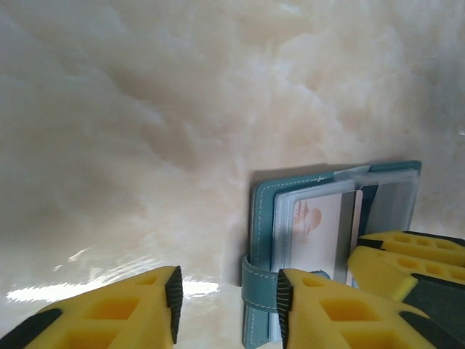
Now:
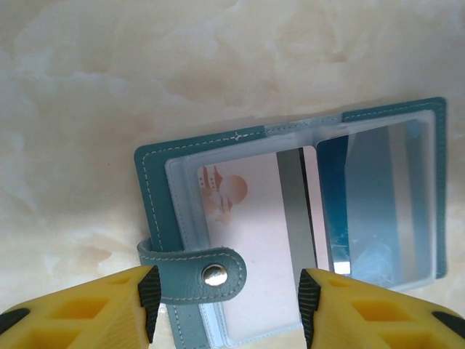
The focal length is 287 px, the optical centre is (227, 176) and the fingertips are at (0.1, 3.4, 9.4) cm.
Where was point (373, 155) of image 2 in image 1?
[385, 200]
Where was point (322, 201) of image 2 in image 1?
[358, 233]
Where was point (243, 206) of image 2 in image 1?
[316, 231]
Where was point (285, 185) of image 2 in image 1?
[342, 218]
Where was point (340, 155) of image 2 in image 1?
[371, 198]
